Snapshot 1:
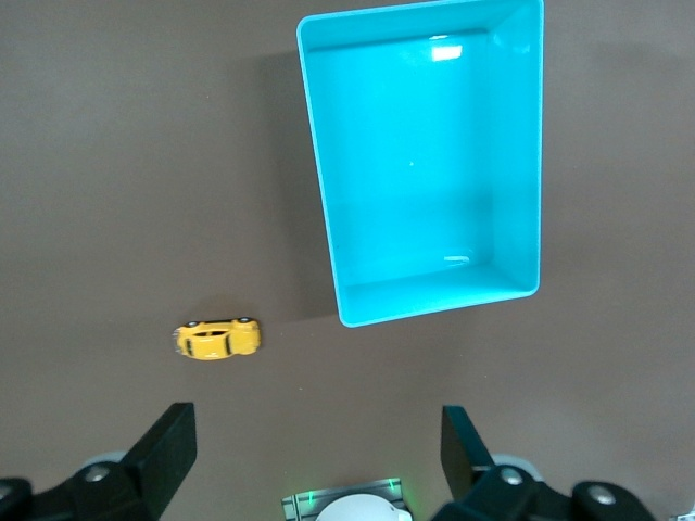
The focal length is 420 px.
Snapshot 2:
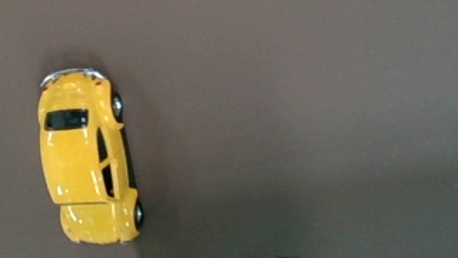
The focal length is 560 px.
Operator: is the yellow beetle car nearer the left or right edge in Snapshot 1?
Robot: left
